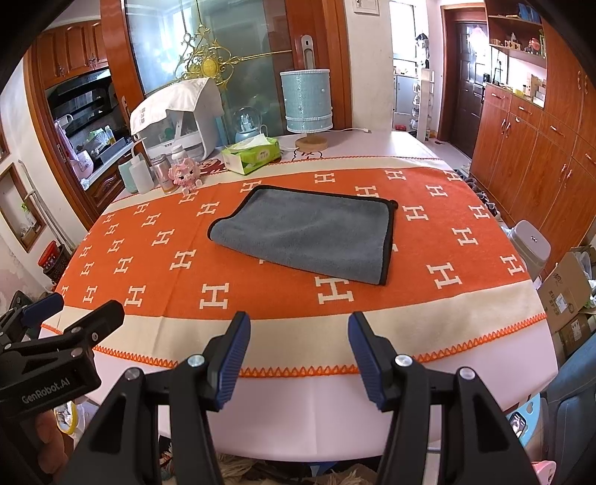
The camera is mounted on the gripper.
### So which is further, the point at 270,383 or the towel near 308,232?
the towel near 308,232

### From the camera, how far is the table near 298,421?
about 20.0 centimetres

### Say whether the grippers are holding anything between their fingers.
No, they're empty.

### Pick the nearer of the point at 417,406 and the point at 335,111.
the point at 417,406

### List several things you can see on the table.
Grey cloth, tissue pack, patterned tablecloth, light blue canister, bottles

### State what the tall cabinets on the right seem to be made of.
Reddish-brown wood

